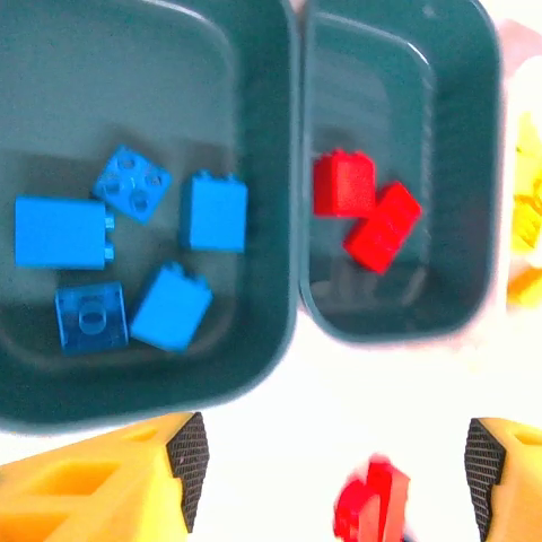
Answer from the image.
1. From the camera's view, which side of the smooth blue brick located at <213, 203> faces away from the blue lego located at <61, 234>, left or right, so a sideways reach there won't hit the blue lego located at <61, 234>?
right
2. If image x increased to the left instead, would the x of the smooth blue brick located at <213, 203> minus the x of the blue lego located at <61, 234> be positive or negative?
negative
